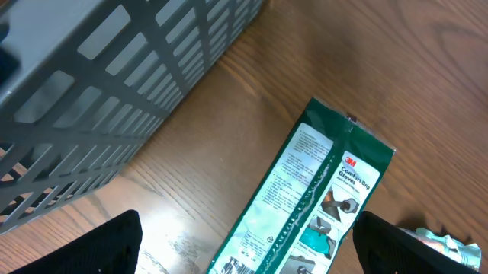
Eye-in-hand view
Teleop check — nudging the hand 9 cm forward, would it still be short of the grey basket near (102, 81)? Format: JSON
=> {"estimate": false}
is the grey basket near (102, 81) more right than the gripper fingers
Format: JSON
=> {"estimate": false}
